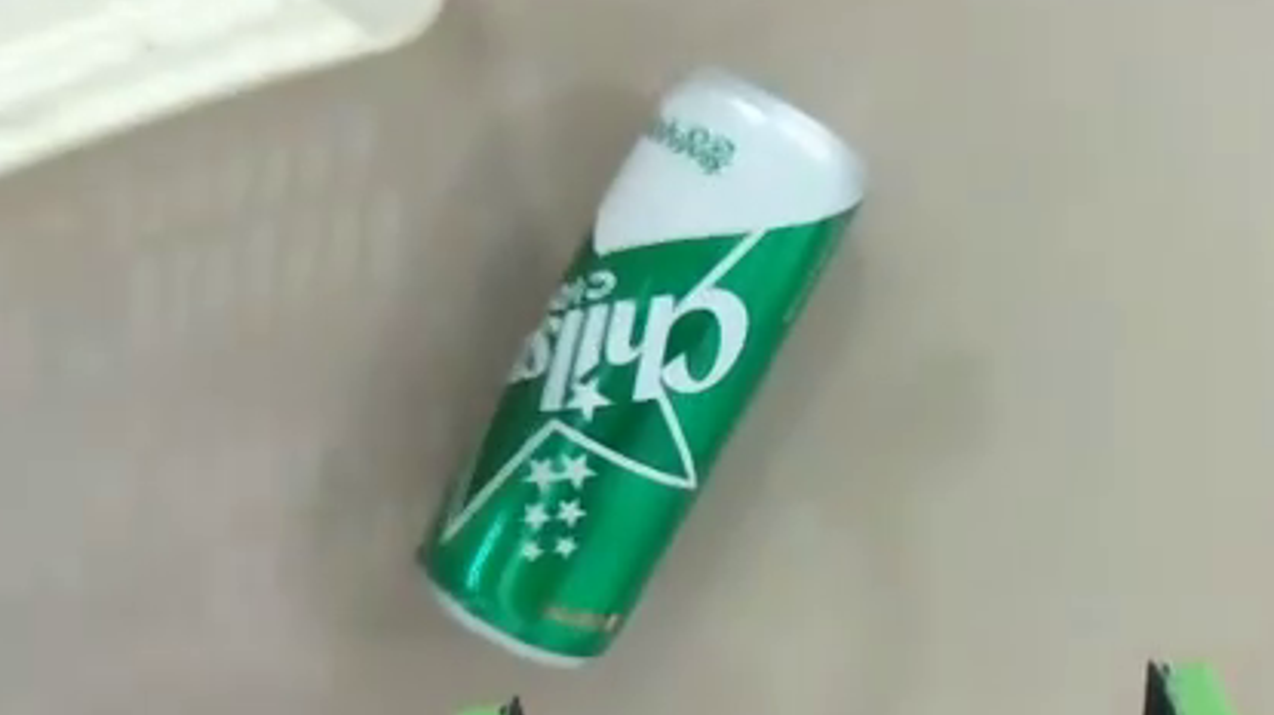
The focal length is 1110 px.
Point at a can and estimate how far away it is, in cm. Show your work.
Position in the image: (726, 213)
Opposite edges: (489, 637), (785, 106)
Span in pixels = √((785 - 489)² + (637 - 106)²) = 608 px
Actual span ≈ 13.2 cm
Distance from the camera = focal length × actual span / span in pixels = 1110 × 13.2 / 608 = 24.1 cm
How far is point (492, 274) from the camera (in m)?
0.272
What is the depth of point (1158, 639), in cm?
32.7
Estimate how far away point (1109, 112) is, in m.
0.291
